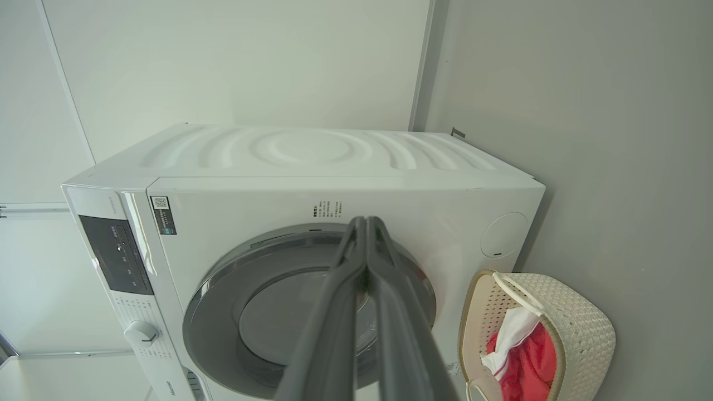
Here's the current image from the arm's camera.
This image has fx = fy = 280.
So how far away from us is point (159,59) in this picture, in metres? 0.655 metres
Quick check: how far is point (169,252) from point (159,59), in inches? 22.5 inches
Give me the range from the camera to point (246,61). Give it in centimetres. 68.9 centimetres
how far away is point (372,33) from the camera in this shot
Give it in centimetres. 70.6 centimetres
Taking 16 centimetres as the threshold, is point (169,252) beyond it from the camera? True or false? true
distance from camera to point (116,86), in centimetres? 65.7 centimetres
